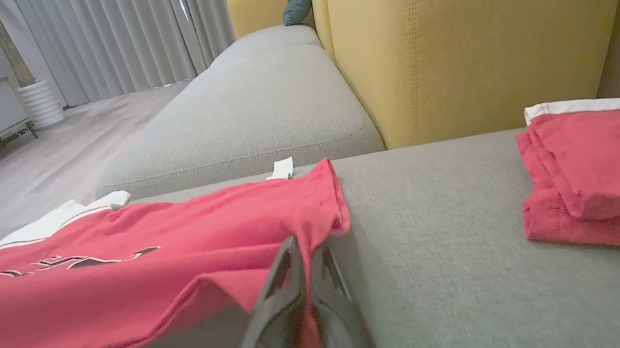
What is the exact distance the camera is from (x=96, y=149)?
2138mm

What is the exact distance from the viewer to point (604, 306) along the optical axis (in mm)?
184

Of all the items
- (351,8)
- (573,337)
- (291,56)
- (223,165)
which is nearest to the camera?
(573,337)

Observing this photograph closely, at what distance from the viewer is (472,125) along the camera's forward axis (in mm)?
541

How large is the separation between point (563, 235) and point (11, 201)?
2190 millimetres

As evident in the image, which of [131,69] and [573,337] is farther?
[131,69]

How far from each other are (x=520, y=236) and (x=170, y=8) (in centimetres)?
394.8

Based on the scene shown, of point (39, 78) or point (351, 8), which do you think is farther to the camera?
point (39, 78)

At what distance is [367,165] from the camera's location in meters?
0.40

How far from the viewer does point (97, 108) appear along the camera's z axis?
3451 millimetres

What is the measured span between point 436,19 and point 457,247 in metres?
0.35

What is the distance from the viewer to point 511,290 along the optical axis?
20.4cm

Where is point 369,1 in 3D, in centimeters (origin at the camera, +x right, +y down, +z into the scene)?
(10.6, -30.7, 65.7)

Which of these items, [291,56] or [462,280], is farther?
[291,56]

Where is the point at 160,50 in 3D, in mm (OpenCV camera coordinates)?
(-1531, -1258, 3654)

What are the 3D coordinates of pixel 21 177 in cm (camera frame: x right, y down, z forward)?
(-169.2, 1.8, 196.3)

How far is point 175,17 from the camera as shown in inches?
139.43

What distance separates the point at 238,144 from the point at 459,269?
484mm

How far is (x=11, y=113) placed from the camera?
2.65 metres

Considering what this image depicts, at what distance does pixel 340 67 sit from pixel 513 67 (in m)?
0.79

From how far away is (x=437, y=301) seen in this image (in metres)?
0.20

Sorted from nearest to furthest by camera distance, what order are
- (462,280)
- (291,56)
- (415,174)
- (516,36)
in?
(462,280)
(415,174)
(516,36)
(291,56)

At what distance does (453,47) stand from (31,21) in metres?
4.40
